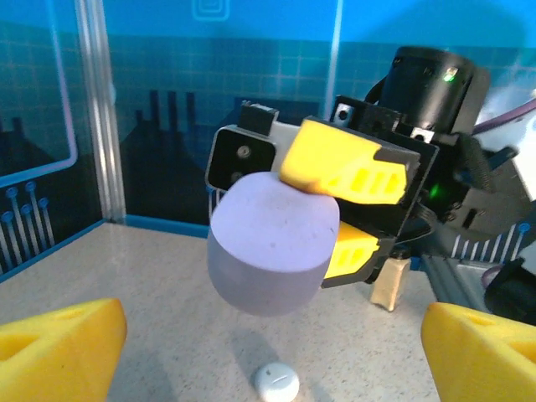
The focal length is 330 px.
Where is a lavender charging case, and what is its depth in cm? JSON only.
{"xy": [272, 243], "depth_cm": 9.4}
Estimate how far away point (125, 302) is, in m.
0.498
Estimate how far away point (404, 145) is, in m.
0.169
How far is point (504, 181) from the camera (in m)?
0.247
